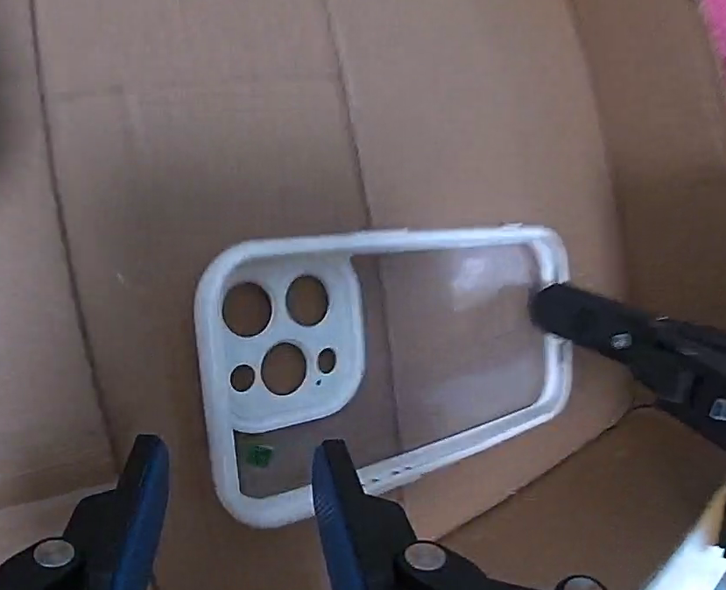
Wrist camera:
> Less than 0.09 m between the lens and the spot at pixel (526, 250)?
Nope.
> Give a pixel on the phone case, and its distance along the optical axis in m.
(381, 368), 0.160 m
